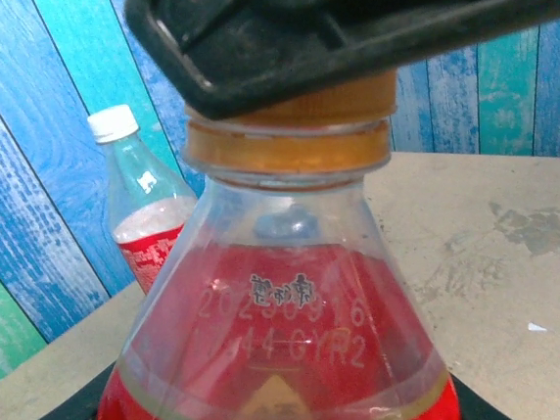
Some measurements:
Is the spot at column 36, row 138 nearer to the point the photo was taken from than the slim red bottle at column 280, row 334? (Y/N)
N
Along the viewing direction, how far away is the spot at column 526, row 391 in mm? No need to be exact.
283 mm
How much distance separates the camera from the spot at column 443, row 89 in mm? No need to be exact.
671 mm
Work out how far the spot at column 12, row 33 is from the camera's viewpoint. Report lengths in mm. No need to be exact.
428 mm
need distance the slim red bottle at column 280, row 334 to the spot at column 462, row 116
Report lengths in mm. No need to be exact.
717 mm
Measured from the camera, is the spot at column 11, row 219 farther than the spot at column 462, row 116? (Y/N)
N
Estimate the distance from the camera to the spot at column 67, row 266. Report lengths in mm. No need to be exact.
497 mm
